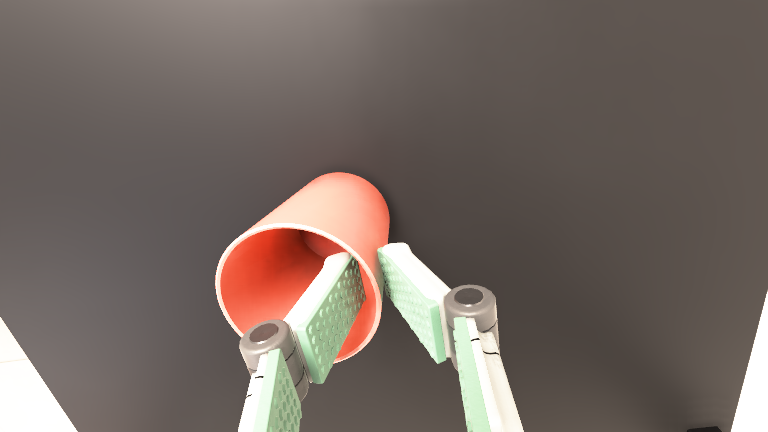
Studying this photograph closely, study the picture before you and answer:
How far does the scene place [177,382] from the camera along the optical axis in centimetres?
28.9

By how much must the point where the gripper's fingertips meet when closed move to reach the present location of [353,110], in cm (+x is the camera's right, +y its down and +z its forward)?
(-1.2, -9.0, 5.5)

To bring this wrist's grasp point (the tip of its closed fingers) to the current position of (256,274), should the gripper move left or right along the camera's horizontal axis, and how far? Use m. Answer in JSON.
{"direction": "left", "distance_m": 0.058}

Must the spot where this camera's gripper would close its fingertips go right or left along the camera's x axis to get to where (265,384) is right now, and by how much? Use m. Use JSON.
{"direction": "left", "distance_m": 0.026}

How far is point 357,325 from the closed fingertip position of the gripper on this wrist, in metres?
0.028

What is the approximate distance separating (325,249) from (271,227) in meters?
0.097

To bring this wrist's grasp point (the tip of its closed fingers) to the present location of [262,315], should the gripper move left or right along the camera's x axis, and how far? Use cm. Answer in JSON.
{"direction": "left", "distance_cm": 5.3}

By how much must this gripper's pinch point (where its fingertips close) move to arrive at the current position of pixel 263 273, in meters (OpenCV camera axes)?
(-0.057, 0.001, 0.030)

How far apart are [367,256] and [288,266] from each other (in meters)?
0.080

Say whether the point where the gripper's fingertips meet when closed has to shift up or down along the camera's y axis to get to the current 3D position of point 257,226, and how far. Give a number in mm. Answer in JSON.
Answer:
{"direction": "up", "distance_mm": 25}

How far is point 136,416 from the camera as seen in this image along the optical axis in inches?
11.96

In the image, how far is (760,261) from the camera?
0.243 meters

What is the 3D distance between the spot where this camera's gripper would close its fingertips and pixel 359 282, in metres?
0.007

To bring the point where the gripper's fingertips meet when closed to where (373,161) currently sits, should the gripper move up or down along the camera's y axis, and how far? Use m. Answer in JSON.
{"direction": "up", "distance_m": 0.062}

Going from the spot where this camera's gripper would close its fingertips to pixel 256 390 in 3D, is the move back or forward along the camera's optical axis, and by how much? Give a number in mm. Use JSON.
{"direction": "back", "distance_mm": 61}

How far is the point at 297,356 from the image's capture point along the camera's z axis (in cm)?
11.8

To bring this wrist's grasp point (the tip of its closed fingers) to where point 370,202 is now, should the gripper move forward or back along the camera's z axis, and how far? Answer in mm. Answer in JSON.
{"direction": "forward", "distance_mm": 37}

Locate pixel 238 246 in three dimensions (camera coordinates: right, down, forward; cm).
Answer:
(-6.0, 1.3, 15.0)

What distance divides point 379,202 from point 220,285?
0.094 meters

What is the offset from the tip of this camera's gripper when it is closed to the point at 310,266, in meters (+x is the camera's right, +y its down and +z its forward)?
(-0.040, 0.002, 0.066)
